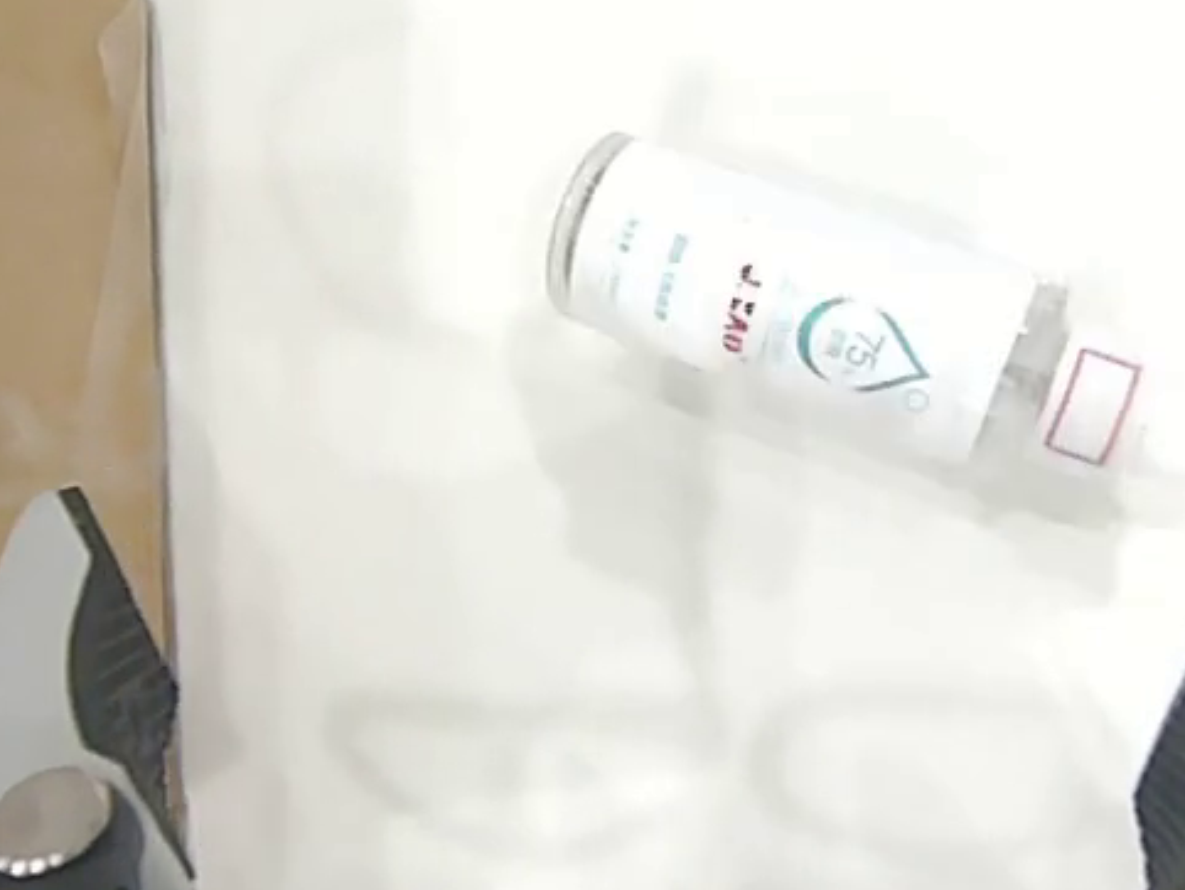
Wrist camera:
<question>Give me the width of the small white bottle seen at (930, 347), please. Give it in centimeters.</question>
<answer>Approx. 3.9 cm.</answer>
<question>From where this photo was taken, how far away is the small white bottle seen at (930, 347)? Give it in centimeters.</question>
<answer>Approx. 20.5 cm.</answer>
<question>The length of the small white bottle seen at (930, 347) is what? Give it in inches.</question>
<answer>Approx. 4.4 in.</answer>
